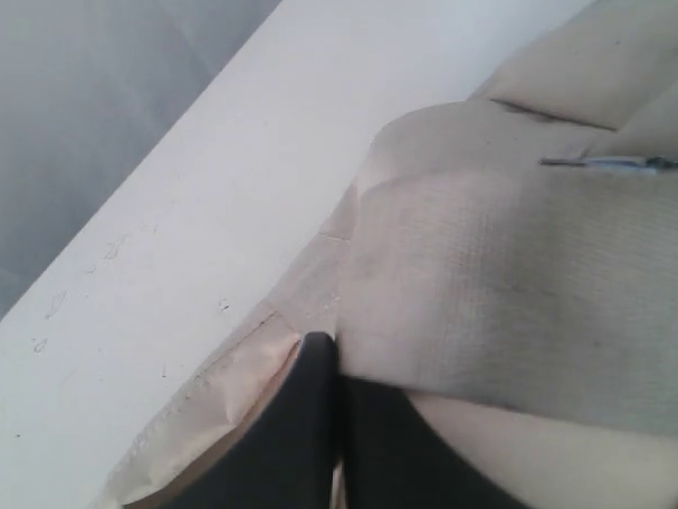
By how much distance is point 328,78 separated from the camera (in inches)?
16.80

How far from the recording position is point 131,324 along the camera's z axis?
36.5 cm

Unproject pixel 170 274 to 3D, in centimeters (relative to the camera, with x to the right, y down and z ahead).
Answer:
(-11.6, 1.4, 37.8)

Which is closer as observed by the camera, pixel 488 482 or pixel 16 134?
pixel 488 482

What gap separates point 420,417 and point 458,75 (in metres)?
0.34

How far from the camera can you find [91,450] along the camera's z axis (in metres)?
0.32

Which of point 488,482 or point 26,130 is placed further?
point 26,130

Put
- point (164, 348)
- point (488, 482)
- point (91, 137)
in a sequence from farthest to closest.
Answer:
1. point (91, 137)
2. point (164, 348)
3. point (488, 482)

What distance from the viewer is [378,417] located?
84 mm

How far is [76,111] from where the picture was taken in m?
0.47

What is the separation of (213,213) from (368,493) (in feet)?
1.14

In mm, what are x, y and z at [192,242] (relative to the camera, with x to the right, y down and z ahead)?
(-103, -9, 387)

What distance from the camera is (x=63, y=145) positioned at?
478 millimetres

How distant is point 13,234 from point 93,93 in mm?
139

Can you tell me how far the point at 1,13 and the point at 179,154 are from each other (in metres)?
0.16

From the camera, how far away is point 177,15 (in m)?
0.51

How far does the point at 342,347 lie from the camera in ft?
0.35

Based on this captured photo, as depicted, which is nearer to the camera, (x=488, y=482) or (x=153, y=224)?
(x=488, y=482)

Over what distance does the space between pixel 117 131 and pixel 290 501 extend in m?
0.51

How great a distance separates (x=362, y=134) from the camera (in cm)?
37.5

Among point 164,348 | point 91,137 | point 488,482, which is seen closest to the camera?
point 488,482

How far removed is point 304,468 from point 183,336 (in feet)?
0.94

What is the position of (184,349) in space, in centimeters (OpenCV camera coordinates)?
(-9.3, 5.7, 33.6)
